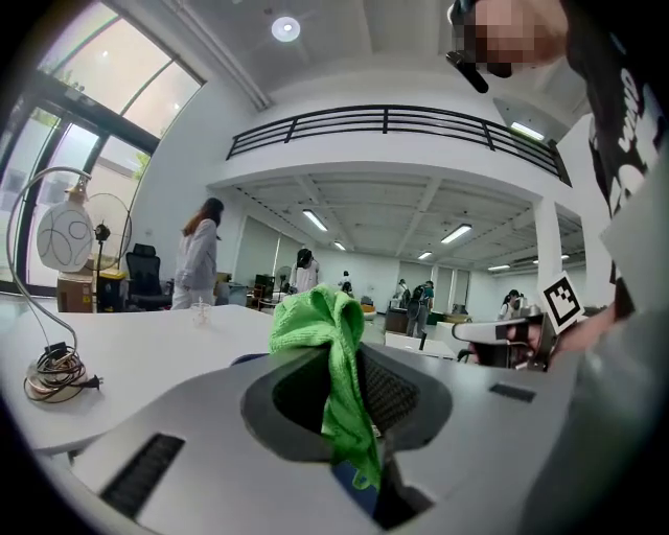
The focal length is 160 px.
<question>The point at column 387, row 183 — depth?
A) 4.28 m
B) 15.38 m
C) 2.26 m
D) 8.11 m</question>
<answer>C) 2.26 m</answer>
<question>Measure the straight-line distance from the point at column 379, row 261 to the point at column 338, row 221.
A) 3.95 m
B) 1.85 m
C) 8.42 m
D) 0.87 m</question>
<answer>B) 1.85 m</answer>
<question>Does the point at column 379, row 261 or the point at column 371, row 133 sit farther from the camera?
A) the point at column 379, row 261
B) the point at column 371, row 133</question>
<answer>A) the point at column 379, row 261</answer>
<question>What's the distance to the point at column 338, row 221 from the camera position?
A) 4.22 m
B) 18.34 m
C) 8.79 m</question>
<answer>A) 4.22 m</answer>
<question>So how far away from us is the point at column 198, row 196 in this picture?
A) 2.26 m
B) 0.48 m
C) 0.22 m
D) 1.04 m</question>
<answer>A) 2.26 m</answer>
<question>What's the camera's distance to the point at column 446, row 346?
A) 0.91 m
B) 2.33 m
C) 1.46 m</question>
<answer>C) 1.46 m</answer>
